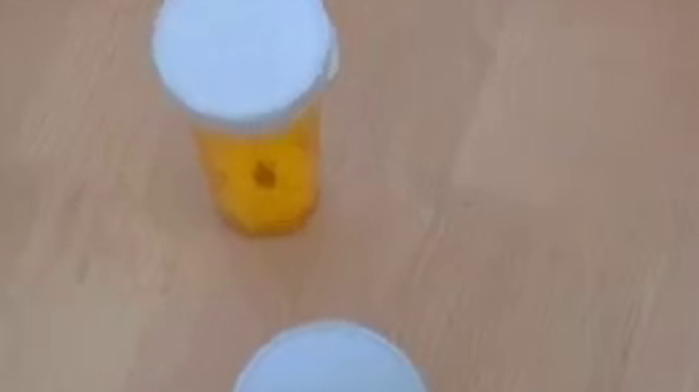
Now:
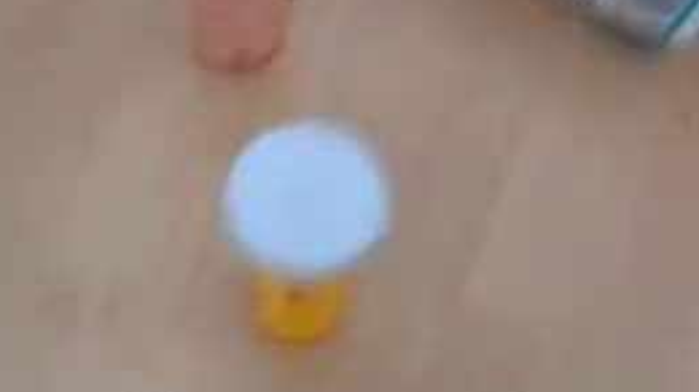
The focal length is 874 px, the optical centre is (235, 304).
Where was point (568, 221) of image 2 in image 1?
[565, 91]
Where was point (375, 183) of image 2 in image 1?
[319, 21]
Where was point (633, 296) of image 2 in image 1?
[637, 168]
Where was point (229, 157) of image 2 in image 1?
hidden
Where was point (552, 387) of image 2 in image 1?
[549, 269]
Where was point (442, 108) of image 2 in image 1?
out of view
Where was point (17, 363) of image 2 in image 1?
out of view
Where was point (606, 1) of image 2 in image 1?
out of view
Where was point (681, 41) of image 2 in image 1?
out of view
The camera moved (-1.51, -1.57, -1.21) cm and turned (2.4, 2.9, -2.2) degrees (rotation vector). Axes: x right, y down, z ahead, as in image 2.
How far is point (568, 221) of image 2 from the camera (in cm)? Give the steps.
Match in image 1: (565, 91)
Lens distortion: small
Corrected for the turn = (565, 91) rotated by (-2.4, -2.9, 2.2) degrees = (520, 144)
Shift in y = 144 - 221 = -77 px
Pixels from centre = 144 - 304 = -160 px
Depth = (focal length × move down - pixels from centre × move ahead) / shift = (874 × (-1.57) - (-160) × (-1.21)) / (-77) = (-1372.18 - 193.6) / (-77) = -1565.78 / (-77) = 20.3 cm
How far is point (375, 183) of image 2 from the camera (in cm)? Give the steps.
Match in image 1: (319, 21)
Lens distortion: small
Corrected for the turn = (319, 21) rotated by (-2.4, -2.9, 2.2) degrees = (284, 64)
Shift in y = 64 - 183 = -119 px
Pixels from centre = 64 - 304 = -240 px
Depth = (focal length × move down - pixels from centre × move ahead) / shift = (874 × (-1.57) - (-240) × (-1.21)) / (-119) = (-1372.18 - 290.4) / (-119) = -1662.58 / (-119) = 14.0 cm
